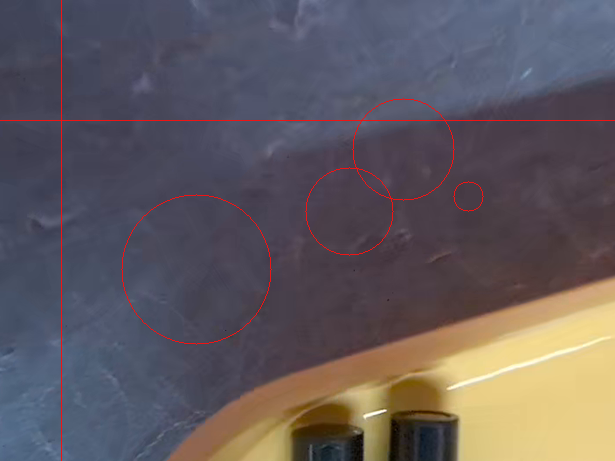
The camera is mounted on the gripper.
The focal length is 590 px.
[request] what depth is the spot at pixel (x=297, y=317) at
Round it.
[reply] approx. 19 centimetres
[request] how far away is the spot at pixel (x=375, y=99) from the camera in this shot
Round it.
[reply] approx. 19 centimetres
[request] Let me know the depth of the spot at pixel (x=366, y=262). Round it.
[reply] approx. 19 centimetres
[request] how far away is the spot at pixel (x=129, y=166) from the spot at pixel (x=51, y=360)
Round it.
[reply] approx. 6 centimetres
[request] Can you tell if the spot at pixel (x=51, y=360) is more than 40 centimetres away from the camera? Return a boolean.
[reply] false
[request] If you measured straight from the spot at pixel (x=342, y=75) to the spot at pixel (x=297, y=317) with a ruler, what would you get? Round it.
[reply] approx. 7 centimetres
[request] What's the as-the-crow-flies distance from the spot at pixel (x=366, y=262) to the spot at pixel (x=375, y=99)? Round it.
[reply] approx. 5 centimetres
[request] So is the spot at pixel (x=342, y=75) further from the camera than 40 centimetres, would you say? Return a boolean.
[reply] false
